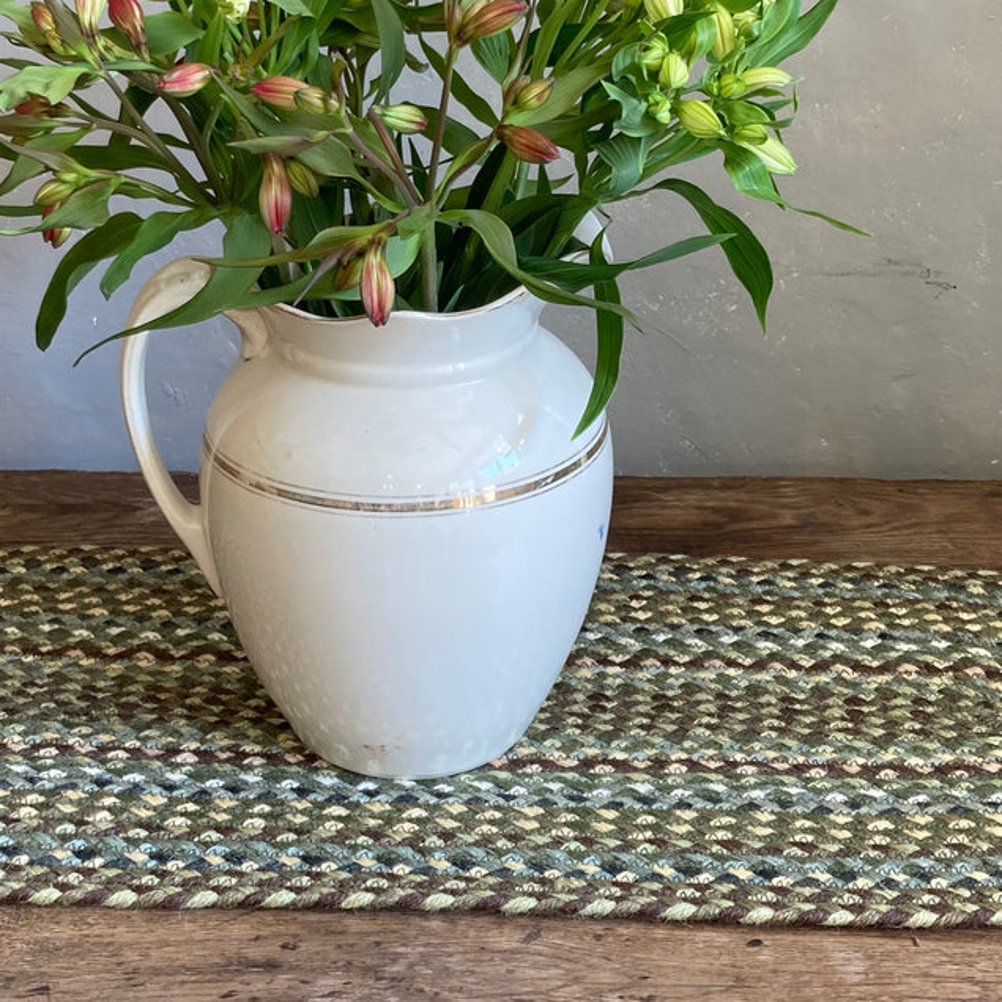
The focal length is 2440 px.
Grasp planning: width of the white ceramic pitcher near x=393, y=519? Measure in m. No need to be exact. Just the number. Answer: 0.2
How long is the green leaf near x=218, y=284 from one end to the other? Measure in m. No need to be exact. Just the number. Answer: 0.1
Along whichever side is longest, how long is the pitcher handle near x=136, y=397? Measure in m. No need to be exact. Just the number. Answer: 0.2
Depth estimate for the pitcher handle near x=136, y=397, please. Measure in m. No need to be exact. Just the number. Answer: 1.3
